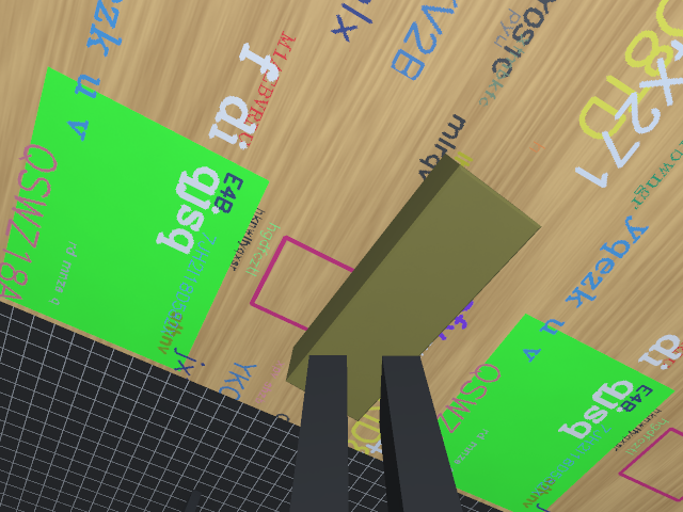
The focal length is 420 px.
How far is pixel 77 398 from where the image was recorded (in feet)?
4.239

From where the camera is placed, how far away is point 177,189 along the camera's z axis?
17.9 centimetres

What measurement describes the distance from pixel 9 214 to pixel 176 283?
0.078 meters

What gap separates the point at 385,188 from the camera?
17.6 cm

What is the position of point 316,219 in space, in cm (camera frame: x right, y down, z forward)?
(-1.1, -1.6, 18.3)

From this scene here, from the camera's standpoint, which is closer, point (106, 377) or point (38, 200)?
point (38, 200)

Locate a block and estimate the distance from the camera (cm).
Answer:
[414, 280], 16.2 cm

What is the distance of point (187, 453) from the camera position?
4.500 ft

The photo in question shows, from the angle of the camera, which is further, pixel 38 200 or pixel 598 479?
pixel 598 479

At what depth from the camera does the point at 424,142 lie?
0.169 m

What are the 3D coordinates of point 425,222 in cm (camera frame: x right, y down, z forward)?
(3.1, -1.2, 15.3)

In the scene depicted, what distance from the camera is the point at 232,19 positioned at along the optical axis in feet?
0.503

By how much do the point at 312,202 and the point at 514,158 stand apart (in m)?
0.086

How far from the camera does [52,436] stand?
4.456 ft

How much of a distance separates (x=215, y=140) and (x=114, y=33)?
5.1cm

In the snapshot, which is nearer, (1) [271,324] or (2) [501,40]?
(2) [501,40]

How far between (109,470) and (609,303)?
1677 mm

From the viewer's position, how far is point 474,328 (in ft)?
0.662
